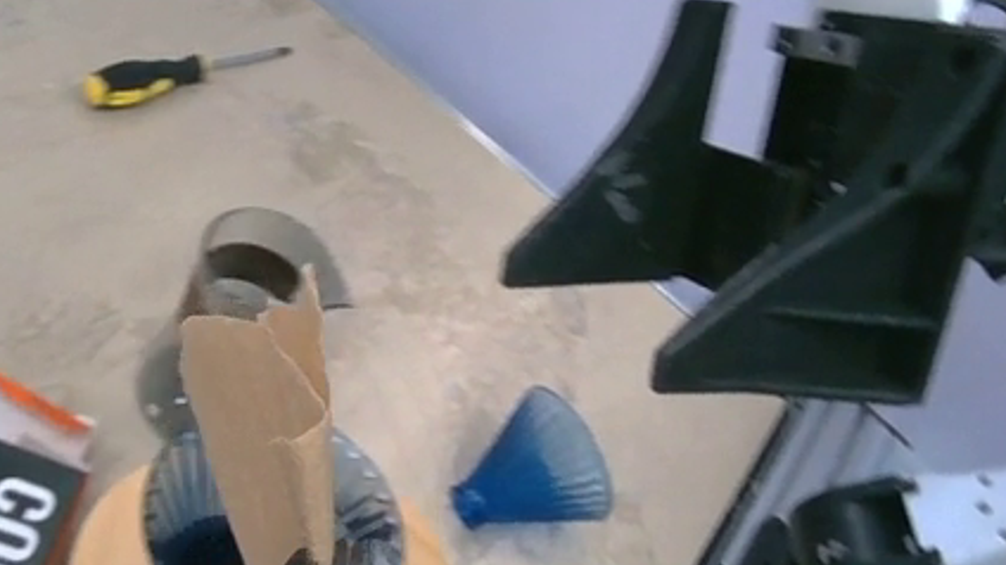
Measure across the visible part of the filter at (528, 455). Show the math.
Actual size ≈ 7.9 cm
Edge pixels: (524, 395), (533, 521)
Size in the image = sqrt((533 - 524)^2 + (521 - 395)^2) = 126 px
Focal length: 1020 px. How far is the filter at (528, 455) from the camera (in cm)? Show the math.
Depth = focal length * actual size / size in the image = 1020 * 7.9 / 126 = 64.0 cm
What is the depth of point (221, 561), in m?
0.397
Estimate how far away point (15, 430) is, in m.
0.504
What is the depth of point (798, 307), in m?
0.276
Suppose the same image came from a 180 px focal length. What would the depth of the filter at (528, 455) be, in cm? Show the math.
Depth = focal length * actual size / size in the image = 180 * 7.9 / 126 = 11.3 cm
